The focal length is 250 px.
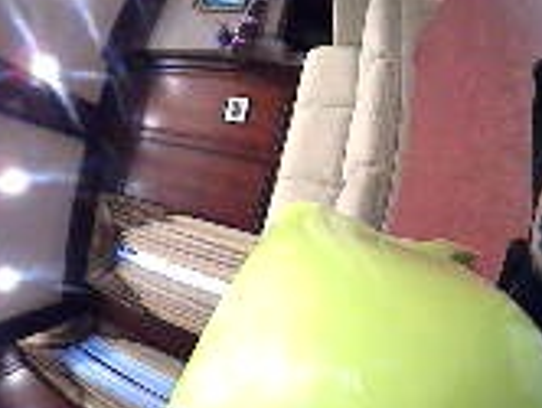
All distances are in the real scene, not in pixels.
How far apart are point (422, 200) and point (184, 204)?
337.1 cm

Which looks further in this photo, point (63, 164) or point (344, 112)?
point (63, 164)

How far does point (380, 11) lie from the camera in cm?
105.8

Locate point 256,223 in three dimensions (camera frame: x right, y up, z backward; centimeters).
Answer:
(-18.5, -25.2, -327.6)

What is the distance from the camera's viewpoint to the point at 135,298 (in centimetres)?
361.3

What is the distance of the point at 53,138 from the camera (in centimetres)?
298.7

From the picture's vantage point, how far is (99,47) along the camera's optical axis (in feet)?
10.195

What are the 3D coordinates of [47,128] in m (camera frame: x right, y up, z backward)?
(-3.311, 1.185, -2.825)

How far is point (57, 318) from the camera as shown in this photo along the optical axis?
3210mm

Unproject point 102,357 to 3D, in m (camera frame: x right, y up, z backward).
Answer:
(-2.555, -2.420, -2.988)

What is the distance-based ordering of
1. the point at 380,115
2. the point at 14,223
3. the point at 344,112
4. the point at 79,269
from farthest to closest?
the point at 79,269 > the point at 14,223 > the point at 344,112 > the point at 380,115

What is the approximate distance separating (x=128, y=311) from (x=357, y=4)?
15.938 feet

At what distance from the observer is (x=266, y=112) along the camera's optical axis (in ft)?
10.615

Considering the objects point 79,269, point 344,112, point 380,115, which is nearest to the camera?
point 380,115

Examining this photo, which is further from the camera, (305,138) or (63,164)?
(63,164)

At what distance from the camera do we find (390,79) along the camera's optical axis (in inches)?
41.13

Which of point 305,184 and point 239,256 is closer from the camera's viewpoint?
point 305,184

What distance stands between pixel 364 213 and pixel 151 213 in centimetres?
331.1

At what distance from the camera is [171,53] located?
322.7 centimetres

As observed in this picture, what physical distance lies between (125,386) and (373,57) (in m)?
4.372

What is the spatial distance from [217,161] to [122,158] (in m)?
1.722

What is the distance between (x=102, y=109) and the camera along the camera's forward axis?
11.922ft

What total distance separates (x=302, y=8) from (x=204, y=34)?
1.400 meters
